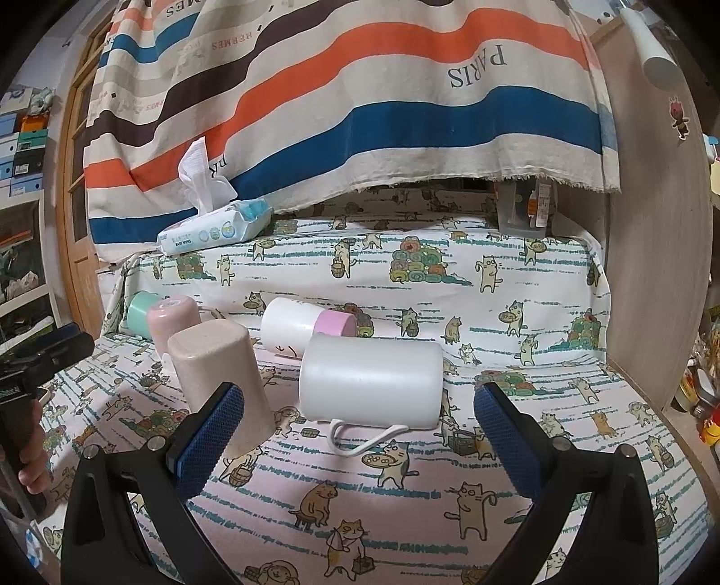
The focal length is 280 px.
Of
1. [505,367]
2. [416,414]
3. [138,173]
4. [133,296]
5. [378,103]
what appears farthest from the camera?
[133,296]

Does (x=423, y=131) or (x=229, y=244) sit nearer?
(x=423, y=131)

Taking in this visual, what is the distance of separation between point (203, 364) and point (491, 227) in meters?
0.42

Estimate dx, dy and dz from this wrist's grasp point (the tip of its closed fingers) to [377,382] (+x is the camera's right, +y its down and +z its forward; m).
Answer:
(0.012, 0.022, 0.071)

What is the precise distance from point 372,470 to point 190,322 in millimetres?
295

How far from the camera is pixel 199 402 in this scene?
0.578 feet

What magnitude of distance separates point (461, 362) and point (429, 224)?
21.5 centimetres

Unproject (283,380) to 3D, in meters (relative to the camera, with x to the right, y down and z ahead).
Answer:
(-0.092, 0.091, 0.314)

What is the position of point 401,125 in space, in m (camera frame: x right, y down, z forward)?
(0.051, -0.220, 0.288)

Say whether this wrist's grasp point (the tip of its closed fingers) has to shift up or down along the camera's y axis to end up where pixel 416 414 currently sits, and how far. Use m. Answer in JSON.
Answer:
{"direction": "down", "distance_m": 0.047}

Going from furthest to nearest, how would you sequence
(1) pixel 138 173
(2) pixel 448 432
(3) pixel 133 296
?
1. (3) pixel 133 296
2. (1) pixel 138 173
3. (2) pixel 448 432

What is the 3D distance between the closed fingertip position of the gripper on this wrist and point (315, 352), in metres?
0.10

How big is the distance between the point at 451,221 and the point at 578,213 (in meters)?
0.23

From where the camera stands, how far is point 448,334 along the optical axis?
0.39m

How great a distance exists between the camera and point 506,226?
33.5 cm

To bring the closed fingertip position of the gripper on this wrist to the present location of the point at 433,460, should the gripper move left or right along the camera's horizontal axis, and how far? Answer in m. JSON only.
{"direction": "right", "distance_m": 0.057}

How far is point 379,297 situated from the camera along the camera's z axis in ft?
1.24

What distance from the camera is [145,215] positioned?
0.44m

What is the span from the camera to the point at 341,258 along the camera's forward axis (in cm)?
36.9

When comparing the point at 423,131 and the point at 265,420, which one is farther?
the point at 423,131

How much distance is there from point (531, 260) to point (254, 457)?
399 mm

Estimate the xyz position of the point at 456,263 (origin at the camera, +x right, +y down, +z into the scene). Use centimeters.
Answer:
(12.7, -5.4, 34.5)

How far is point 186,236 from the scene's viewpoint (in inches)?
15.54

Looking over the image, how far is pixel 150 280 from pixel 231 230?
0.838 ft

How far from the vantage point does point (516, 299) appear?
1.141 ft

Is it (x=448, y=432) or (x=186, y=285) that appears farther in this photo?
(x=186, y=285)

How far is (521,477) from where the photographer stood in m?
0.06
